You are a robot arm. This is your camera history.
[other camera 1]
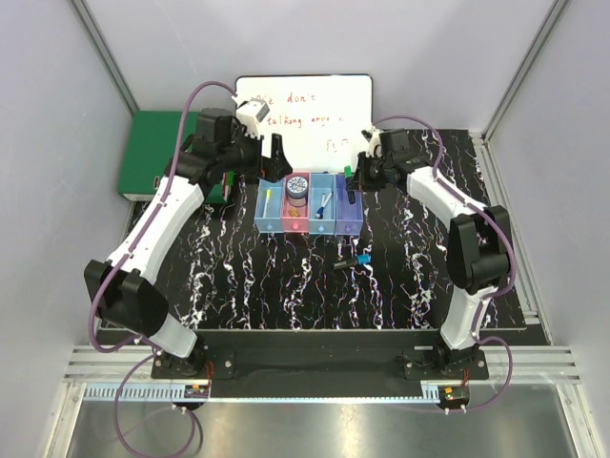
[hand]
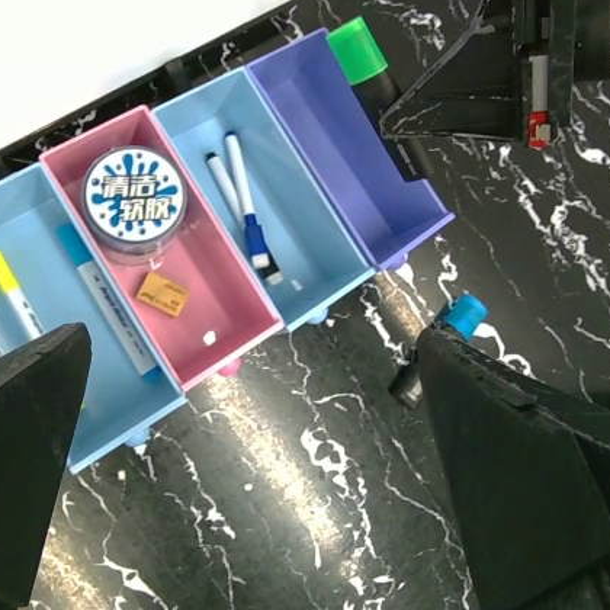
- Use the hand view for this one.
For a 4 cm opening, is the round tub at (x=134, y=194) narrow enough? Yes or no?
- no
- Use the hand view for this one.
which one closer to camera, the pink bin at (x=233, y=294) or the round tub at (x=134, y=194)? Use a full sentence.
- Of the pink bin at (x=233, y=294) and the round tub at (x=134, y=194), the shallower in depth is the round tub.
